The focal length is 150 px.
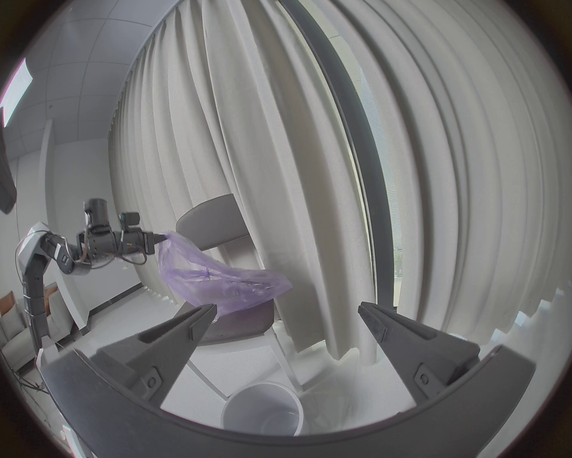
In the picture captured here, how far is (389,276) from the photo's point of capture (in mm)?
461

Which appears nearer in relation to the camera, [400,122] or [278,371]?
[400,122]

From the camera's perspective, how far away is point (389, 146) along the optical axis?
10.55 inches

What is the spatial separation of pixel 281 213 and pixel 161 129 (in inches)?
37.63

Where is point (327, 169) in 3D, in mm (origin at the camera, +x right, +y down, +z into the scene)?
(106, -154, 375)

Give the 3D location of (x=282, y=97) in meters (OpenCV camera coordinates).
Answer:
(-0.009, -0.344, 0.328)

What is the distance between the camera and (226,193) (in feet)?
2.259

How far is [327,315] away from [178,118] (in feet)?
3.917

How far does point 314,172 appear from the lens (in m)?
0.382

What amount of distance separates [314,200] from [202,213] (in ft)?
1.645

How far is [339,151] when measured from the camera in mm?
299

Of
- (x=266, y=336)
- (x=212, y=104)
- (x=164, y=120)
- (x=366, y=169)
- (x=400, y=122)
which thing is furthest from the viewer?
(x=164, y=120)

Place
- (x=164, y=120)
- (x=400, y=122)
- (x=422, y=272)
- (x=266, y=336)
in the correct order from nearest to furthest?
(x=400, y=122)
(x=422, y=272)
(x=266, y=336)
(x=164, y=120)

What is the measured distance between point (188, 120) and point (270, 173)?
60.5 cm

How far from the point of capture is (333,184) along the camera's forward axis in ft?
1.236

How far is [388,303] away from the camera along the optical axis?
0.485m

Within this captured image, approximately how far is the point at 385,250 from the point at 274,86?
58.3cm

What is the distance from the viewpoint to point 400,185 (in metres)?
0.273

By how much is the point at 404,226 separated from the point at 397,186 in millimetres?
90

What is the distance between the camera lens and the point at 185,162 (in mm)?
702

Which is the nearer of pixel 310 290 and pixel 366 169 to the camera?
pixel 366 169

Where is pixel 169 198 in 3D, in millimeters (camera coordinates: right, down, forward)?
(-705, -186, 789)
